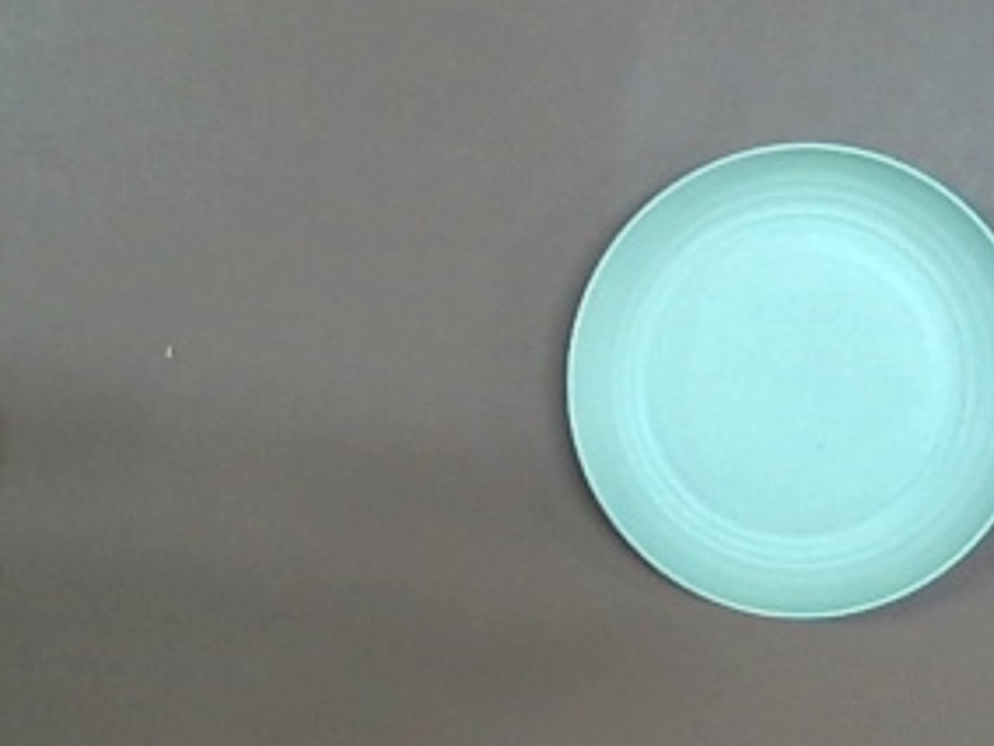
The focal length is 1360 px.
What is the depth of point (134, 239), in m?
0.663
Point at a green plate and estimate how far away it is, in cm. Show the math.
Pixel: (803, 376)
Opposite edges: (805, 145), (805, 621)
Apparent size = 621 - 145 = 476 px
True size ≈ 22.5 cm
Depth = focal length * true size / apparent size = 1360 * 22.5 / 476 = 64.3 cm
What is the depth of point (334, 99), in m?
0.651
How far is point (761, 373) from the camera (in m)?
0.654
